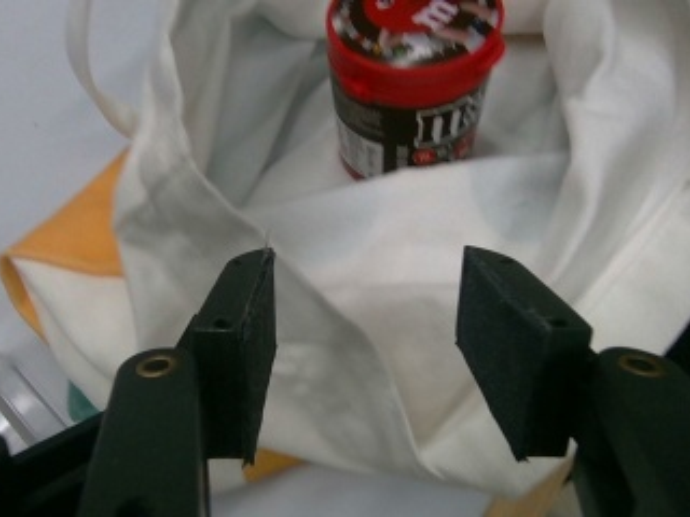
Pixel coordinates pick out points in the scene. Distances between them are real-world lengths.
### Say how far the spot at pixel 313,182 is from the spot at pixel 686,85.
roughly 14.9cm

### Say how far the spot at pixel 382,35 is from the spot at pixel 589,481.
roughly 14.6cm

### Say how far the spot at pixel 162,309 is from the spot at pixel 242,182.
roughly 9.1cm

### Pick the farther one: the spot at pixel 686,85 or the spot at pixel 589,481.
the spot at pixel 686,85

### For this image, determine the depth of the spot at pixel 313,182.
roughly 22.6cm

